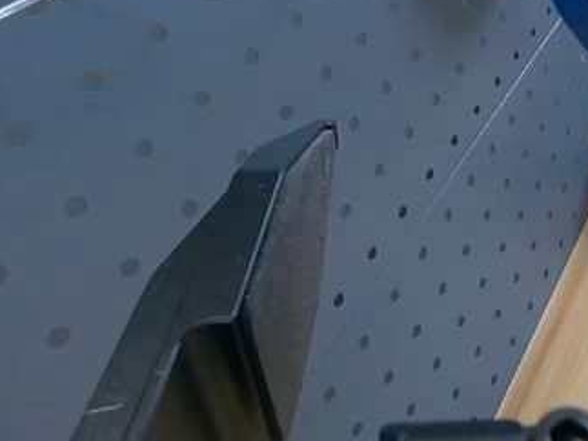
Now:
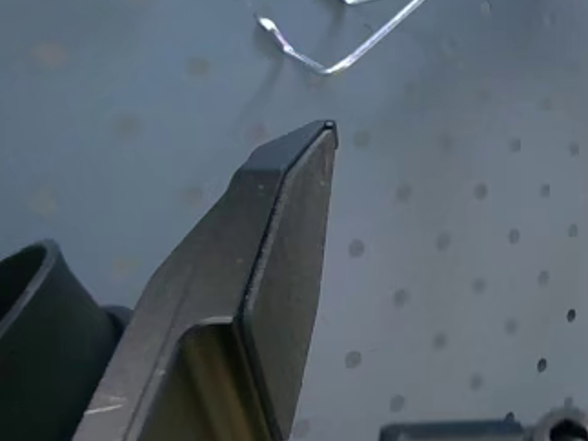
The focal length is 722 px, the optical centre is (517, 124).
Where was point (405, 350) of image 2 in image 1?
[60, 400]
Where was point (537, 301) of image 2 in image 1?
hidden
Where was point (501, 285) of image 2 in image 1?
hidden
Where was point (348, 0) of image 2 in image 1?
out of view
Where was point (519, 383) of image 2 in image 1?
hidden
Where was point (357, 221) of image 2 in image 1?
out of view
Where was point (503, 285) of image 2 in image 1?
hidden
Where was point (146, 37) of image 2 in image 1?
out of view
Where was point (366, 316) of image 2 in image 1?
[2, 358]
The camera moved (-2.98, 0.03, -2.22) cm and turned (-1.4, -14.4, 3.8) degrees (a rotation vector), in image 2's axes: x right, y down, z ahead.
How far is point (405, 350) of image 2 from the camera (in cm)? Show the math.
Same point in image 1: (60, 400)
Lens distortion: small
Corrected for the turn = (60, 400) rotated by (1.4, 14.4, -3.8) degrees = (302, 372)
Parallax in x = 302 - 405 = -103 px
Pixels from centre = 302 - 517 = -215 px
Depth = (focal length * move right - pixels from centre * move ahead) / parallax = (722 * (-2.98) - (-215) * (-2.22)) / (-103) = (-2151.56 - 477.3) / (-103) = -2628.86 / (-103) = 25.5 cm
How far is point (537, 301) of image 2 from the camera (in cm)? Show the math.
Same point in image 1: hidden, so can't triangulate
Depth ~ 29.7 cm
